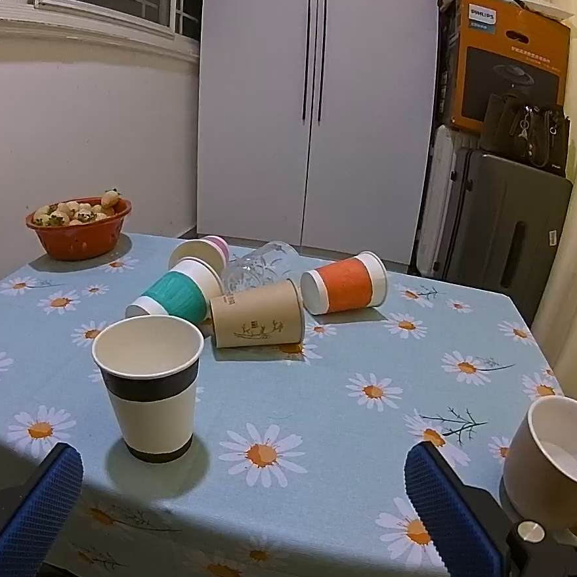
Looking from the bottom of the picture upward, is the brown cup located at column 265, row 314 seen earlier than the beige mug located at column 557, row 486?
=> no
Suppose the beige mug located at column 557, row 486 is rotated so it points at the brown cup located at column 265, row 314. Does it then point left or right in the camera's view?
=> left
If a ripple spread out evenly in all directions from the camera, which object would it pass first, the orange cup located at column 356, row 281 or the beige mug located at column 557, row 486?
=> the beige mug
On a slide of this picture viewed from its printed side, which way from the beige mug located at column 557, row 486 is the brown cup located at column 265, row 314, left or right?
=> left
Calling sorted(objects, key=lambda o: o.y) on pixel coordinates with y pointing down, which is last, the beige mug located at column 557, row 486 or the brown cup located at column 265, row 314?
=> the beige mug
